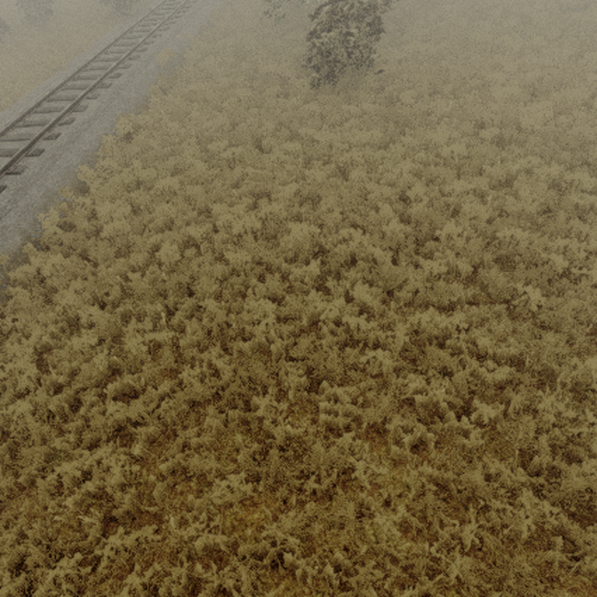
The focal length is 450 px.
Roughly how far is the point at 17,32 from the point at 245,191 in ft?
80.3

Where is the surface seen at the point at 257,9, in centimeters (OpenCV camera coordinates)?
(-232, -1586, 2372)

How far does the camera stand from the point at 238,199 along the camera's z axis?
11.1 meters

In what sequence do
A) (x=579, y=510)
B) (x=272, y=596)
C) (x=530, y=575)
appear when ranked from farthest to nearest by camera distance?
(x=579, y=510) → (x=530, y=575) → (x=272, y=596)

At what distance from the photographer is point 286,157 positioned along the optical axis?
12331mm

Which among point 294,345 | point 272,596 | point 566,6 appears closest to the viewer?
point 272,596

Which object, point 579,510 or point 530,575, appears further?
point 579,510

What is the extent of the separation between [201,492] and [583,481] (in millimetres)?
5143

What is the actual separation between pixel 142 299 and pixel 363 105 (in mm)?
9557

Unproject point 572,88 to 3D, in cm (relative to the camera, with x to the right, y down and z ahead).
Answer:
(797, -618, 1352)

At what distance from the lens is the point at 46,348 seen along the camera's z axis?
847cm

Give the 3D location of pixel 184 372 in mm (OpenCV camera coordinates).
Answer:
(-2023, 1270, 7772)

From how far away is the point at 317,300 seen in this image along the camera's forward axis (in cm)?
856

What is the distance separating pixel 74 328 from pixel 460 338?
23.9 feet

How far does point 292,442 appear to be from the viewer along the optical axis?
6981 mm

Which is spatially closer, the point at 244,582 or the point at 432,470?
the point at 244,582

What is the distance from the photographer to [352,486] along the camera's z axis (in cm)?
649

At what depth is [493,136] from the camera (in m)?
12.6

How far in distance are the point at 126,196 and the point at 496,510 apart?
1054 cm

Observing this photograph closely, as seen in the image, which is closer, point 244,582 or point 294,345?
point 244,582

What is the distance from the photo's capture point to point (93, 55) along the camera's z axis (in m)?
19.4

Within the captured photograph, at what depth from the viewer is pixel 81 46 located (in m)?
20.4

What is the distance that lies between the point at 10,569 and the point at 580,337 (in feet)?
29.8
